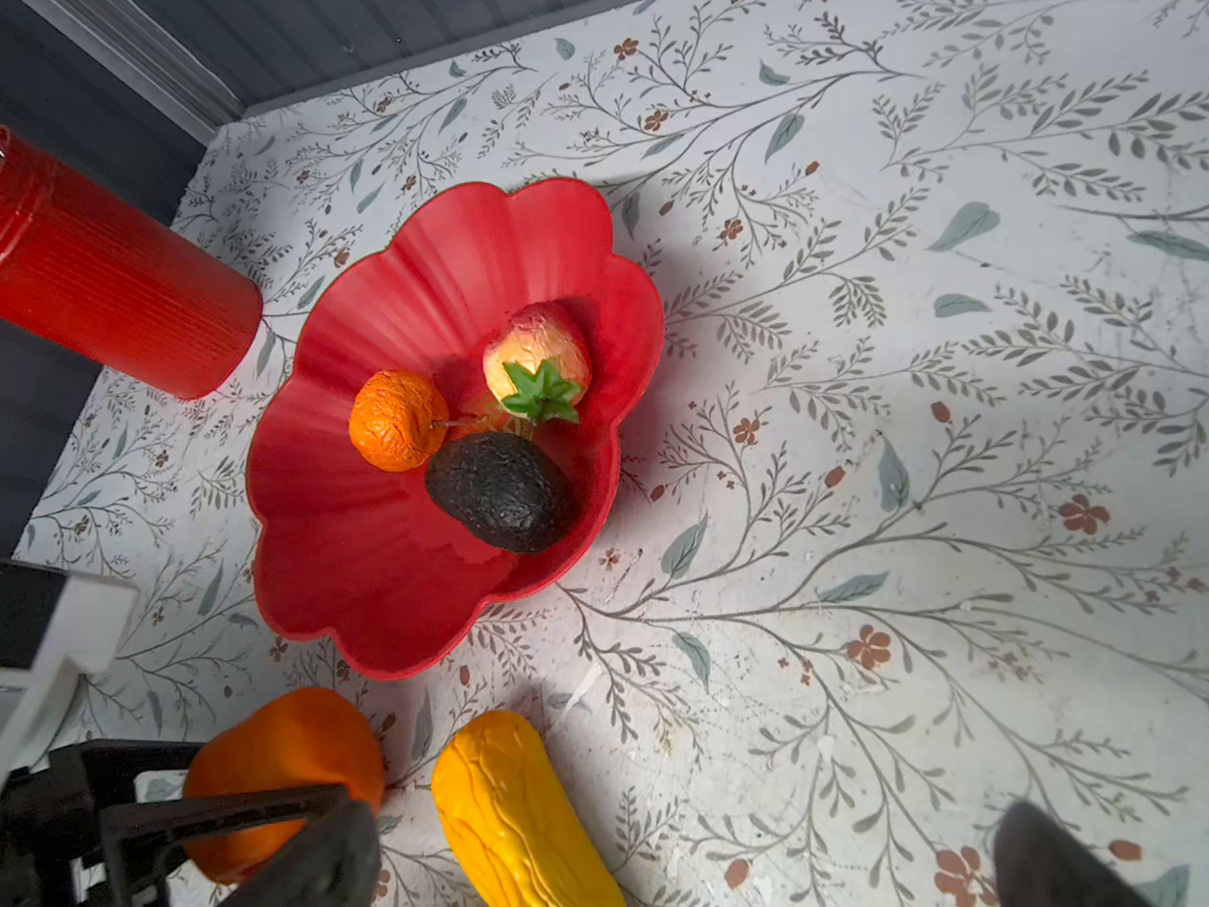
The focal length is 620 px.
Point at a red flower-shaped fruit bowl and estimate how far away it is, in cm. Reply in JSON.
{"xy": [372, 571], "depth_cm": 33.5}
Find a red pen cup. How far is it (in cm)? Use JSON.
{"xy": [57, 259], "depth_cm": 38.5}
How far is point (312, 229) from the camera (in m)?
0.50
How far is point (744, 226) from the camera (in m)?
0.34
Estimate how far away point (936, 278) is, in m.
0.28
